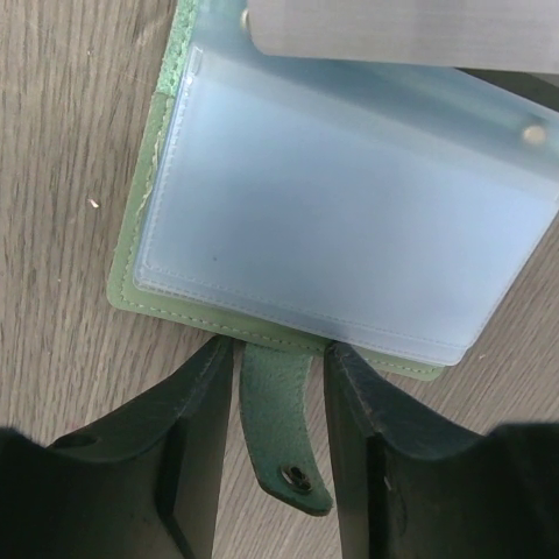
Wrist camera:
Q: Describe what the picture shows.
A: A green stitched holder with translucent plastic sleeves and a snap strap lies on a wood-grain surface, with two dark gripper fingers reaching in from the bottom.
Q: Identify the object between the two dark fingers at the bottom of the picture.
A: It is a green strap with a metal snap near its end.
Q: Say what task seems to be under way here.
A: The gripper seems to be handling an open green holder with clear sleeves, perhaps by its strap.
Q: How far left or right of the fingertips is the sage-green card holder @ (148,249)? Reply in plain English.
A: Close to 0.030 meters to the left.
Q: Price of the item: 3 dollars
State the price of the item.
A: 3 dollars
